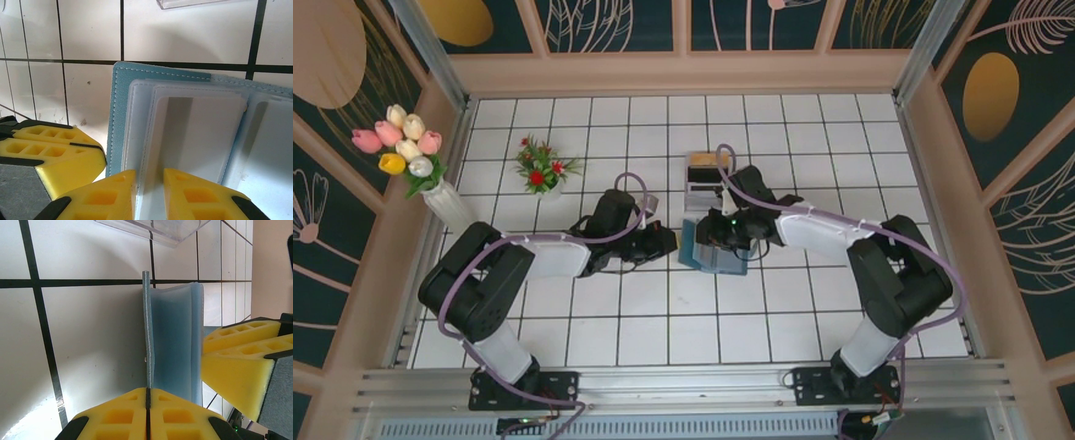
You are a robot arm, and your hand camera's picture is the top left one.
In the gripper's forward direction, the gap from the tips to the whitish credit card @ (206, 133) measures 0.3 in.
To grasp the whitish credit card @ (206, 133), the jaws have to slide right.
